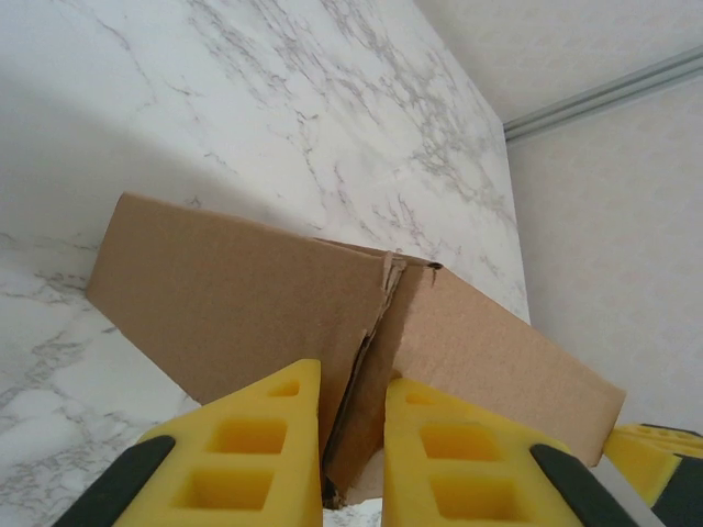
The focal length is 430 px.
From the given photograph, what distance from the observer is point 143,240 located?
0.546 ft

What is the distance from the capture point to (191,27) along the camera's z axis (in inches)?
10.70

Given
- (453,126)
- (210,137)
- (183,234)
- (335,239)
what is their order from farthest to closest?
(453,126), (335,239), (210,137), (183,234)

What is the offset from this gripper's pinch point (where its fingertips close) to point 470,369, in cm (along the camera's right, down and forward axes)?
(3.0, -0.2, 1.6)

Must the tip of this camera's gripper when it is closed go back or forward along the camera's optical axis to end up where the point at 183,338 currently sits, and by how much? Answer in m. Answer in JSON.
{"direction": "forward", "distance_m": 0.037}

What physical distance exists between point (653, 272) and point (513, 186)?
30.2cm

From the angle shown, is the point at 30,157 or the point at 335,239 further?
the point at 335,239

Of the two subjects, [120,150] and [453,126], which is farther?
[453,126]

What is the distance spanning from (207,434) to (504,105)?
35.80 inches

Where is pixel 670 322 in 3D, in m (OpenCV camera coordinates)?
(0.494, 0.093, 0.655)

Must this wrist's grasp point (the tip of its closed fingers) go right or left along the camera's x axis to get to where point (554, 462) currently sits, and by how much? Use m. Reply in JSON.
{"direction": "right", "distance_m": 0.028}

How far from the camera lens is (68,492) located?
171 millimetres

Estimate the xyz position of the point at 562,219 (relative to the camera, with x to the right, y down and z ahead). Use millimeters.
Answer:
(398, -80, 800)

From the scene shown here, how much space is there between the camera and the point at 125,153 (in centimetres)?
22.0

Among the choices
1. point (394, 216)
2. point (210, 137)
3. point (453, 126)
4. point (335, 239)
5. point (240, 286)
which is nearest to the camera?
point (240, 286)

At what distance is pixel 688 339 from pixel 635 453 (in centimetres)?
50.3

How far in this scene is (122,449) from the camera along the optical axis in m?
0.190

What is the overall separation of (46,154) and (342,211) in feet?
0.701

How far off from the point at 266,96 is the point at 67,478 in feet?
0.851

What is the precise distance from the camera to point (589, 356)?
713mm

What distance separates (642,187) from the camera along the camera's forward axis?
731mm

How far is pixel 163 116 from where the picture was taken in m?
0.242

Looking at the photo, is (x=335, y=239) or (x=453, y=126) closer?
(x=335, y=239)

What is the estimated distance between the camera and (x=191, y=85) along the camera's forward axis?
0.861 ft

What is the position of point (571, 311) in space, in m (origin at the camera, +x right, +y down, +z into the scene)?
(0.388, 0.087, 0.747)

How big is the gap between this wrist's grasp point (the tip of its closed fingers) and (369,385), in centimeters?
0.9

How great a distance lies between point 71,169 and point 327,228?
18.2 centimetres
